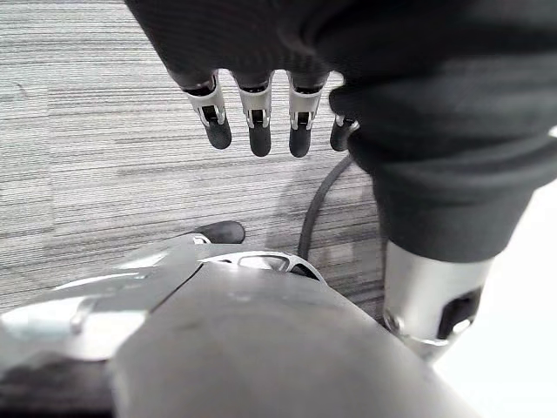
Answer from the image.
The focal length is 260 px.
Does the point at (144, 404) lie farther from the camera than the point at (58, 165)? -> no
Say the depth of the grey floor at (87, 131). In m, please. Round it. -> 0.57 metres
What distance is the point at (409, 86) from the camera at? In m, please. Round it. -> 0.05 metres
